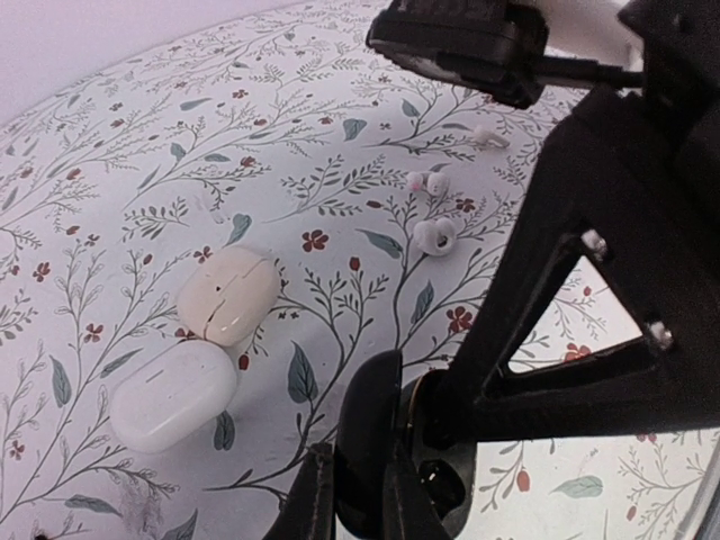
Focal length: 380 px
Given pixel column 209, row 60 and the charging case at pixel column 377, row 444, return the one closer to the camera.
the charging case at pixel column 377, row 444
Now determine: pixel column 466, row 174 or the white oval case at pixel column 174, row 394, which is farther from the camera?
pixel column 466, row 174
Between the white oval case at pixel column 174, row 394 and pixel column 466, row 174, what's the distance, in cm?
23.5 centimetres
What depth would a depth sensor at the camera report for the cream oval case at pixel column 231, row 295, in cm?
17.7 centimetres
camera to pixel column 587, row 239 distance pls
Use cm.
6.4 centimetres
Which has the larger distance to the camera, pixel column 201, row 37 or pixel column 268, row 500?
pixel column 201, row 37
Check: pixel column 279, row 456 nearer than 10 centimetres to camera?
no
